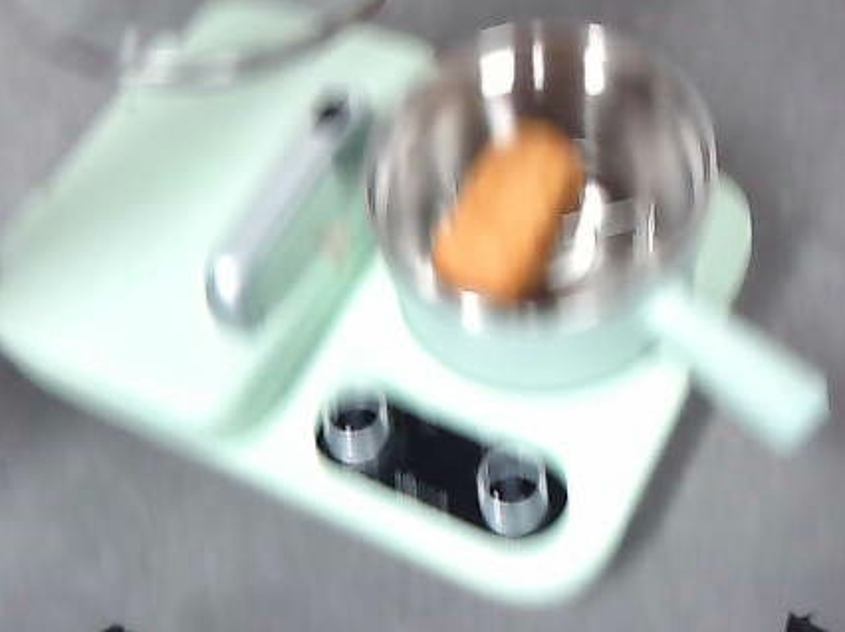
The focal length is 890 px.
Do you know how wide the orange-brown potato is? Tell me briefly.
About 4.6 centimetres, judging by the image.
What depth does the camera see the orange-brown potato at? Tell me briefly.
Looks like 38.8 centimetres.
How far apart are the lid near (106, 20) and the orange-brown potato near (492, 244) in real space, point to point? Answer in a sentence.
The distance is about 44.4 centimetres.
